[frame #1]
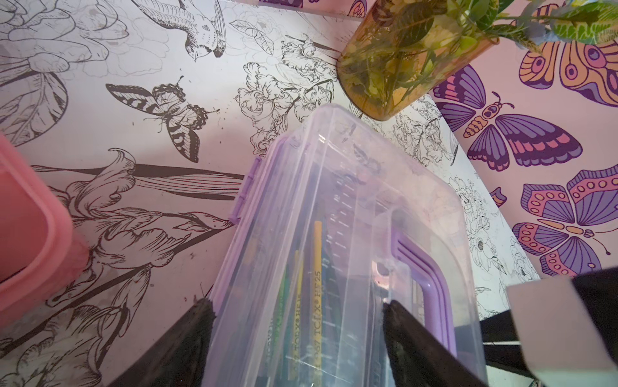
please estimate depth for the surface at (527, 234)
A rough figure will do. 509mm
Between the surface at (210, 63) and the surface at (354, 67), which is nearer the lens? The surface at (210, 63)
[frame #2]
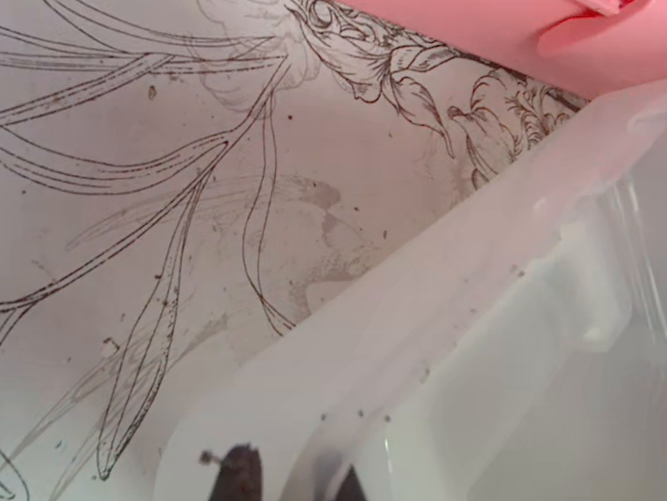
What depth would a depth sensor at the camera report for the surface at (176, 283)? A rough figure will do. 188mm
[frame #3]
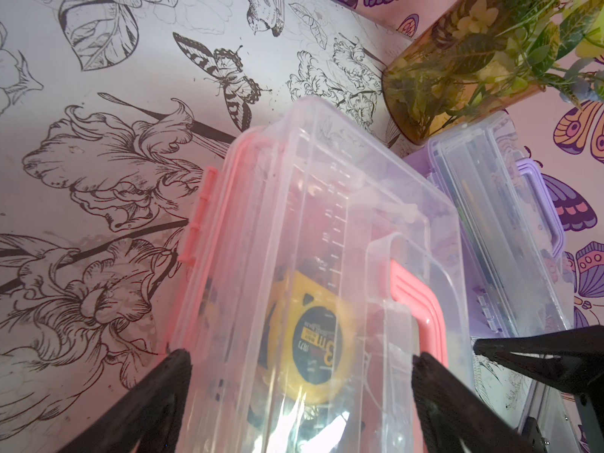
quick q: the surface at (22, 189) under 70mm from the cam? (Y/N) N
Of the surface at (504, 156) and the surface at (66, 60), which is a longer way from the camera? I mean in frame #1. The surface at (504, 156)
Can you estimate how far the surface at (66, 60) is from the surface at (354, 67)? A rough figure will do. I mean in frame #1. 349mm
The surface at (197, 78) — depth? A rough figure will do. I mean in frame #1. 240mm
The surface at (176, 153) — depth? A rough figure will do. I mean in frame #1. 202mm
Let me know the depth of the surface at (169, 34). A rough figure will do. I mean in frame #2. 194mm
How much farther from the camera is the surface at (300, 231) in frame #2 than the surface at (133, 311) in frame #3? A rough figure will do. 57mm
